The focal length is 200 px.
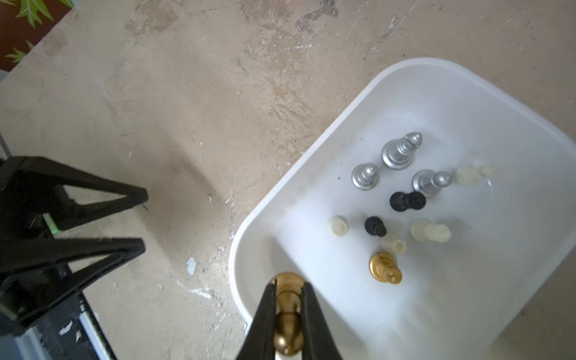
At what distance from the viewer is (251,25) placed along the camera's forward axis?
0.276 metres

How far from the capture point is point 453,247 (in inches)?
7.54

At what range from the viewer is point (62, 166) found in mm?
166

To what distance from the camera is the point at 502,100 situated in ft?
0.484

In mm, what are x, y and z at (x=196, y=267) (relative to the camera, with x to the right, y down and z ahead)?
(-103, 94, 231)

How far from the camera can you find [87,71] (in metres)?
0.311

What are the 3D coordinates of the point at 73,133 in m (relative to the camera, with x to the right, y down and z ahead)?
(-0.311, -0.062, 0.294)

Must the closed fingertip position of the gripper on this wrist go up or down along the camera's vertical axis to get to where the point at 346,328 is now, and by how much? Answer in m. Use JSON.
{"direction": "down", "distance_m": 0.082}

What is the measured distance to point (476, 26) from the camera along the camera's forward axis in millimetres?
226

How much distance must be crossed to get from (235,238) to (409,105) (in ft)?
0.672

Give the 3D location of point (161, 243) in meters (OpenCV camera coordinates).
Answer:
(-0.150, 0.072, 0.243)

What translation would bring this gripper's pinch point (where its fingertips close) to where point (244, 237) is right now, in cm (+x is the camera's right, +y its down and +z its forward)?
(-3.5, -0.7, 7.0)

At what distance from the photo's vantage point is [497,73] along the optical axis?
0.214m

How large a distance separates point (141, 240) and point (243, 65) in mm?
222

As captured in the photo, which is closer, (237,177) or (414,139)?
(414,139)

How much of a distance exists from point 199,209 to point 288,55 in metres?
0.211

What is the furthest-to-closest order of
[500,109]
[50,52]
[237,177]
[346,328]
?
[50,52], [237,177], [346,328], [500,109]

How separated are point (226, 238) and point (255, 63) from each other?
20.8 centimetres

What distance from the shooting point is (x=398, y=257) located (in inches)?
7.77

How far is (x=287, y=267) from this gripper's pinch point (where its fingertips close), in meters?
0.122

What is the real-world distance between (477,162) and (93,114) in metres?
0.481

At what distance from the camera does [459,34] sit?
228 millimetres

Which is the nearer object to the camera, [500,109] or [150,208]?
[500,109]

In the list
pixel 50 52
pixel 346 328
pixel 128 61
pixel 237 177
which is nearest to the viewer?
pixel 346 328

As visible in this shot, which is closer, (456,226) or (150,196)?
(456,226)

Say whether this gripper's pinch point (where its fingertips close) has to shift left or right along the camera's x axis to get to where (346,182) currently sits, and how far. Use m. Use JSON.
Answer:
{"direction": "right", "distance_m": 0.064}

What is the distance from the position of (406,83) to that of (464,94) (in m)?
0.044
